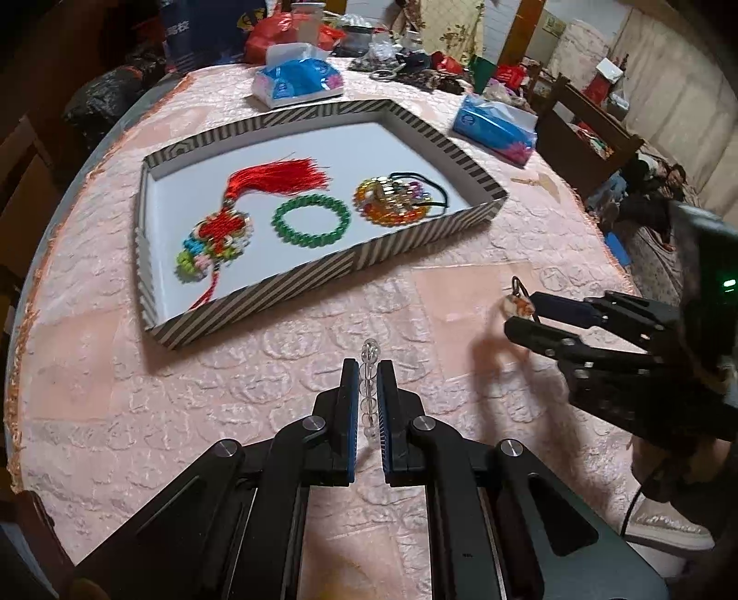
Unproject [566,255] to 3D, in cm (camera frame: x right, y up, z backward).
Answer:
(24.6, 5.7, -28.0)

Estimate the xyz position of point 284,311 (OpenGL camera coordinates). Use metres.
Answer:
(-0.057, -0.007, -0.195)

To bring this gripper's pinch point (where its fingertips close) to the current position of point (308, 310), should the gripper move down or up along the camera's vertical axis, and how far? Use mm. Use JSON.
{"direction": "up", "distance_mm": 29}

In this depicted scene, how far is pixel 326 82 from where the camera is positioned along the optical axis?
1.178 feet

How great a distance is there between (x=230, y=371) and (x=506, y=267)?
0.252m

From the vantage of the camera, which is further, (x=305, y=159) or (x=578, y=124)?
(x=578, y=124)

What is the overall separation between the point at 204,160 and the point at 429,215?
0.263 metres

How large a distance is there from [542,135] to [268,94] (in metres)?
0.921

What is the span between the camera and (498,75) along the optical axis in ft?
7.255

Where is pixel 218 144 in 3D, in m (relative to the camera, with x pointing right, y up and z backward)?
(-0.170, 0.183, -0.260)

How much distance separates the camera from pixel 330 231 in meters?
0.232

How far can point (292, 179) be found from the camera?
25.7 cm

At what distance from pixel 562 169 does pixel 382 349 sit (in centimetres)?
93.5

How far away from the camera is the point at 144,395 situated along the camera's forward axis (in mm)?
147

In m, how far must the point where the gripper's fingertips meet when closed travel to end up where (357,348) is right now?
0.060

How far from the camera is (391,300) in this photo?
0.212m

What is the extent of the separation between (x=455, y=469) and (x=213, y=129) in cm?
35.5

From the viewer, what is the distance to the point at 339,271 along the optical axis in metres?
0.201

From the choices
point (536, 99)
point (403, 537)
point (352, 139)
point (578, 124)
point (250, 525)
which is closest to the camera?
point (250, 525)

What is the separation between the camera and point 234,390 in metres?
0.163

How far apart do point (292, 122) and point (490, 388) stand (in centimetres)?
35.3

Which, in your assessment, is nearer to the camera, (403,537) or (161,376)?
(403,537)

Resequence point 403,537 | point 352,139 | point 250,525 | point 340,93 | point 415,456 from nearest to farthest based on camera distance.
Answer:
1. point 250,525
2. point 415,456
3. point 403,537
4. point 352,139
5. point 340,93

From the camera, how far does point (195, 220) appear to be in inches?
8.68

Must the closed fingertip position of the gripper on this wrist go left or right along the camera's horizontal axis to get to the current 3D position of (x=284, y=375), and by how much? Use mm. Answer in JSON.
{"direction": "left", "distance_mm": 52}

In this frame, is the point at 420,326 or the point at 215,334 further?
the point at 420,326

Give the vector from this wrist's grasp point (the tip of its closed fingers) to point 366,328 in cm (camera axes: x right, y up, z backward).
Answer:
(0.1, 1.6, -6.8)
